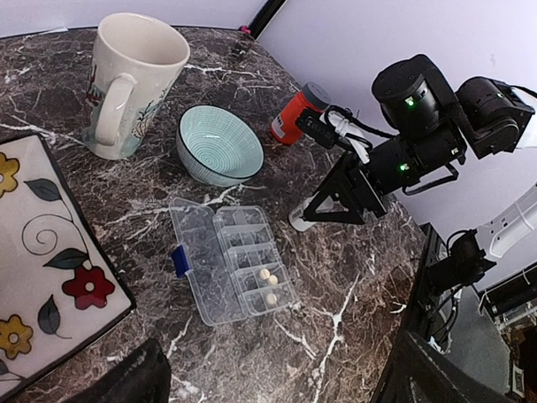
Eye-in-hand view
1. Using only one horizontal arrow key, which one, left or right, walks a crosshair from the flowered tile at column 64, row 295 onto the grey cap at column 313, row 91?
Right.
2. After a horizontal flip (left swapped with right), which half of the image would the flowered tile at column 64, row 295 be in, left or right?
Right.
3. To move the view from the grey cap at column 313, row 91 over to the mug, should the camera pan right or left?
Left.
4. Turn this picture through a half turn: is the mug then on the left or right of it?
Right.
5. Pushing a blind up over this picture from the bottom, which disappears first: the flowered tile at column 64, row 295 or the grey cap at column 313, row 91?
The flowered tile.
